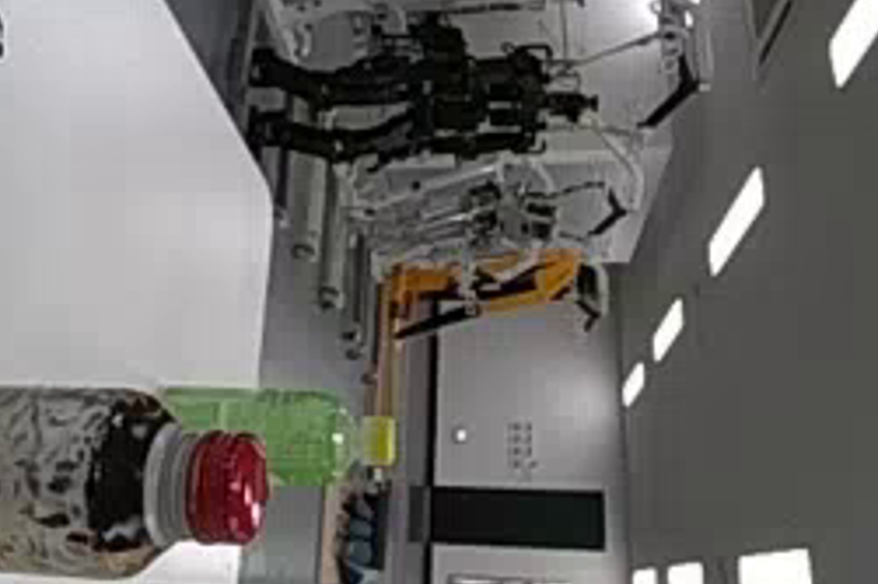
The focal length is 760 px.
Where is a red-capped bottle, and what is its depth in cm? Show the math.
Position in the image: (57, 480)
Edges: (62, 389), (62, 575)
Span in the image = 575 - 389 = 186 px
Actual span: about 6.1 cm
Distance from the camera = focal length * actual span / span in the image = 760 * 6.1 / 186 = 24.9 cm
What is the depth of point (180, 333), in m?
0.529
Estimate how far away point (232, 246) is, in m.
0.640
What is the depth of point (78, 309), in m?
0.399
